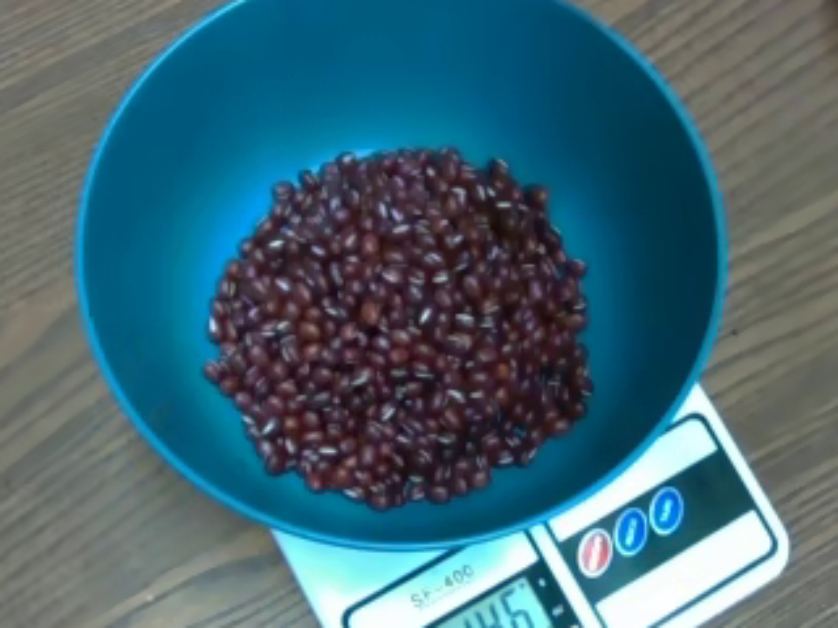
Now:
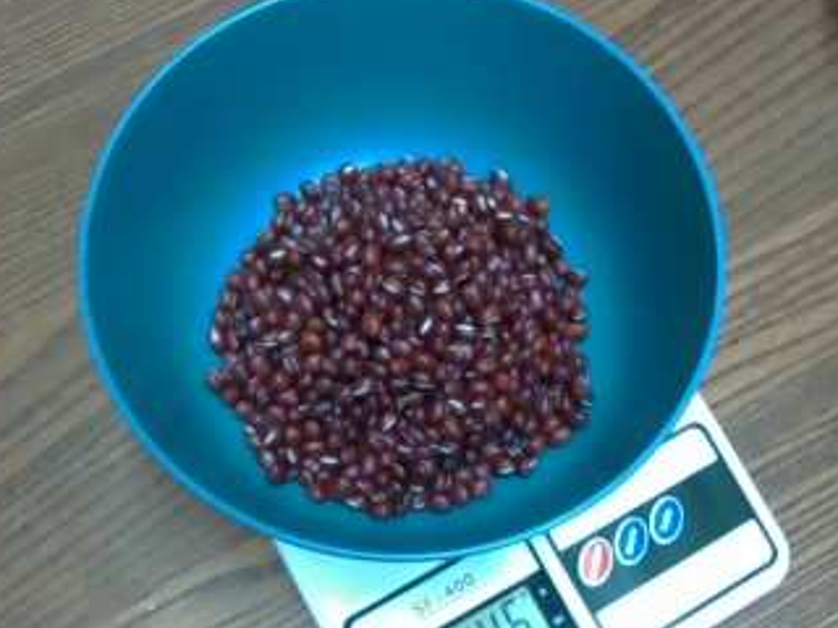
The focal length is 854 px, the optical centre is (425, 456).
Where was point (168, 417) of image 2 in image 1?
[166, 407]
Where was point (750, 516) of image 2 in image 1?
[750, 507]
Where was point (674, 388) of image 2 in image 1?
[674, 379]
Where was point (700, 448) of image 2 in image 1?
[700, 439]
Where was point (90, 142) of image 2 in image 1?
[87, 132]
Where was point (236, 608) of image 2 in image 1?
[235, 599]
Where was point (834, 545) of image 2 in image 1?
[834, 536]
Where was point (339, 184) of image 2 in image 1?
[337, 174]
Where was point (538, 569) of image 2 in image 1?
[537, 559]
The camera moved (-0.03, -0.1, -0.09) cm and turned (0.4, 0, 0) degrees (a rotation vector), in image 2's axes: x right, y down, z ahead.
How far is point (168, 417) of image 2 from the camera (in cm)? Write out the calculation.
Same point in image 1: (166, 407)
Lens distortion: small
With the camera's turn undone = (166, 407) rotated by (-0.4, 0, 0) degrees = (166, 413)
Shift in y = 413 - 417 = -4 px, too small to triangulate
Depth ≈ 23.4 cm
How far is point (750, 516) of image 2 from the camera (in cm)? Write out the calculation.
Same point in image 1: (750, 507)
Lens distortion: small
With the camera's turn undone = (750, 507) rotated by (-0.4, 0, 0) degrees = (750, 513)
Shift in y = 513 - 516 = -3 px, too small to triangulate
Depth ≈ 29.2 cm
